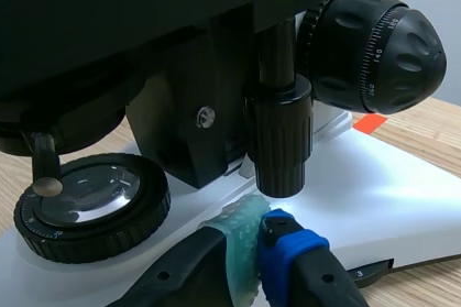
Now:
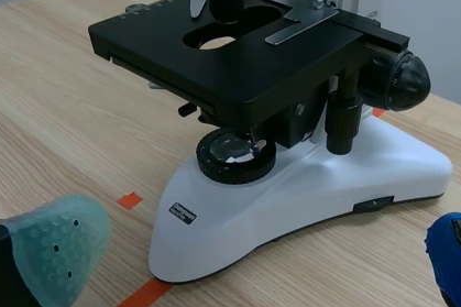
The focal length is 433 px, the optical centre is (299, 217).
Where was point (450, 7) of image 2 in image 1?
[456, 16]
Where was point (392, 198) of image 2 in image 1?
[390, 263]
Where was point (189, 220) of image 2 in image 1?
out of view
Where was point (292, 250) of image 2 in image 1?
out of view
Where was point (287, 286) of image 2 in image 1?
out of view
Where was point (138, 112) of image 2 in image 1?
hidden
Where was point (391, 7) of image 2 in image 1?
hidden
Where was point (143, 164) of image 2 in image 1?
hidden
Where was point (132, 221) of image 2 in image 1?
out of view
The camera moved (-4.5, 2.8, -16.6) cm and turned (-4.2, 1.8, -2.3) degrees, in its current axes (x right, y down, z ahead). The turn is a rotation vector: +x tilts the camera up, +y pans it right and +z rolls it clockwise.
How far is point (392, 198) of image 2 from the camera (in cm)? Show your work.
In image 1: (390, 263)
Lens distortion: small
With the camera's turn undone = (390, 263) rotated by (4.2, -1.8, 2.3) degrees = (374, 234)
Disparity in y = 234 − 198 = 36 px
Pixels from centre = 234 − 217 = 17 px
Depth = (focal length × move down − pixels from centre × move ahead) / disparity = (433 × 2.8 − 17 × (-16.6)) / 36 = (1212.4 − (-282.2)) / 36 = 1494.6 / 36 = 41.5 cm
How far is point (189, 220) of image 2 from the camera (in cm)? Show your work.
In image 1: out of view, so can't triangulate
Estimated depth ≈ 33.6 cm
